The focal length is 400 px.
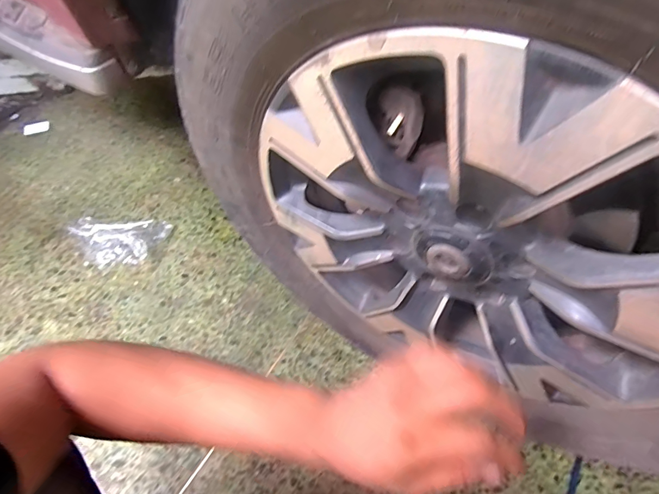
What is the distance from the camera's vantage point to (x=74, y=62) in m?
0.506

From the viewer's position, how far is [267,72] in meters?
0.356

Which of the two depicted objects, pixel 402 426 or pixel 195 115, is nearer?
pixel 402 426

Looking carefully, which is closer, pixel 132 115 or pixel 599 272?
pixel 599 272

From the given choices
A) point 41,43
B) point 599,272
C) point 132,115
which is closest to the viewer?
point 599,272

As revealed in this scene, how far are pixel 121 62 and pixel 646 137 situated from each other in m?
0.581

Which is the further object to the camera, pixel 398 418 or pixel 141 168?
pixel 141 168

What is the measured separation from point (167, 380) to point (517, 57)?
1.132 ft

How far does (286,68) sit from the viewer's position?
34.7 centimetres

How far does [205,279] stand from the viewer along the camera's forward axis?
0.932 meters

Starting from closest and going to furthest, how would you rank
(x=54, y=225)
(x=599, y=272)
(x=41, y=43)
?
(x=599, y=272)
(x=41, y=43)
(x=54, y=225)

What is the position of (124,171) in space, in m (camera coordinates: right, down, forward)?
(-0.564, -0.208, 1.094)

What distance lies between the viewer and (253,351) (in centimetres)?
84.6

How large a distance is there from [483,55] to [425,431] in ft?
0.817

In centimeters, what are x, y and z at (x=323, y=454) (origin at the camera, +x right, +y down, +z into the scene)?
(-0.5, 15.8, 30.4)

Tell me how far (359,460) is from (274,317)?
62.2cm

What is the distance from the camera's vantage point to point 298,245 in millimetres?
587

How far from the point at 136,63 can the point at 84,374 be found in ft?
1.432

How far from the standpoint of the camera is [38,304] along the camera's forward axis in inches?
34.26

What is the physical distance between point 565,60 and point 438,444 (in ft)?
0.821

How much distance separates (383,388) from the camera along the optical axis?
0.304 metres

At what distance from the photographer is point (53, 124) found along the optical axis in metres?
1.171

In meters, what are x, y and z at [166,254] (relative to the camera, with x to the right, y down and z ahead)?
(-0.393, 0.019, 0.963)
